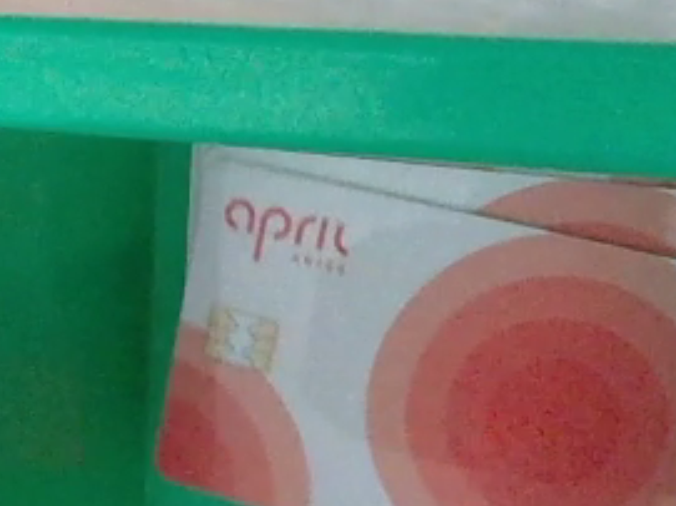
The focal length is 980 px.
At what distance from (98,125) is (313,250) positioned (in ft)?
0.21

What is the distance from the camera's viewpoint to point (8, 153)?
0.382 feet

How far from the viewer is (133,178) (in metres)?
0.15

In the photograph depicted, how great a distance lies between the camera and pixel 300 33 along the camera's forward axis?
0.09 meters

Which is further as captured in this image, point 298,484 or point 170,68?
point 298,484

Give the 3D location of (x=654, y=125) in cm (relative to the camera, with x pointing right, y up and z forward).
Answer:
(2.4, 1.0, 8.3)

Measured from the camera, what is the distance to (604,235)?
14.4cm

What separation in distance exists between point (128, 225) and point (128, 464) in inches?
1.66

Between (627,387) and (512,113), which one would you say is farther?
(627,387)

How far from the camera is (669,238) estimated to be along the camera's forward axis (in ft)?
0.47

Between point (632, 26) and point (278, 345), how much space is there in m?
0.07

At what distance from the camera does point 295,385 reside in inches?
6.15

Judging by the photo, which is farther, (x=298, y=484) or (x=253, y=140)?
(x=298, y=484)

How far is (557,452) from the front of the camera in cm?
15.0

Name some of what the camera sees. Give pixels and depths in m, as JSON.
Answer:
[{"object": "green bin", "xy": [13, 355], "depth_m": 0.123}]

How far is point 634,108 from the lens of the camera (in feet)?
0.27

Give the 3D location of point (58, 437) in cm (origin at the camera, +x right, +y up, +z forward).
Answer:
(-4.1, -2.7, 13.8)

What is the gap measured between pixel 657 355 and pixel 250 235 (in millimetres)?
61
